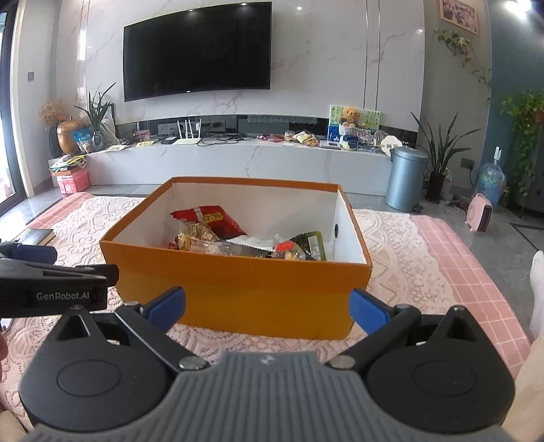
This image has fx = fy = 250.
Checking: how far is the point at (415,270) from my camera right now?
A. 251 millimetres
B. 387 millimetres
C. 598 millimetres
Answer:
B. 387 millimetres
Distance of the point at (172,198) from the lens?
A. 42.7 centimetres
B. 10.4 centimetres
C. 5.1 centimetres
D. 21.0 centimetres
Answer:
A. 42.7 centimetres
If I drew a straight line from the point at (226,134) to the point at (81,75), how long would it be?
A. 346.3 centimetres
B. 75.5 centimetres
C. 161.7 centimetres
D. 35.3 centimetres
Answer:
C. 161.7 centimetres
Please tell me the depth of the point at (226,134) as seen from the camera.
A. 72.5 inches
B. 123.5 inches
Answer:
A. 72.5 inches
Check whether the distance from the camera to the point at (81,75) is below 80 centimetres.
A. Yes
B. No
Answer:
B. No
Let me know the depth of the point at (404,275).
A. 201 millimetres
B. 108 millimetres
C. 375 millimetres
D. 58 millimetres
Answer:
C. 375 millimetres
